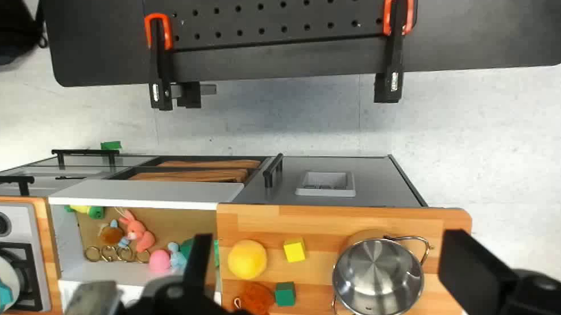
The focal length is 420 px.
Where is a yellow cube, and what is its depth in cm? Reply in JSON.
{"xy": [293, 244], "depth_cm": 65.6}
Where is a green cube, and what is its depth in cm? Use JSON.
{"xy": [285, 287], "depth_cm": 69.7}
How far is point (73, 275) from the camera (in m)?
0.827
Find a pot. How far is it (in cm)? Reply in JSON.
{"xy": [379, 268], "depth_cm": 66.5}
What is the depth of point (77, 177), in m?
0.967
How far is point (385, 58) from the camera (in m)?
0.533
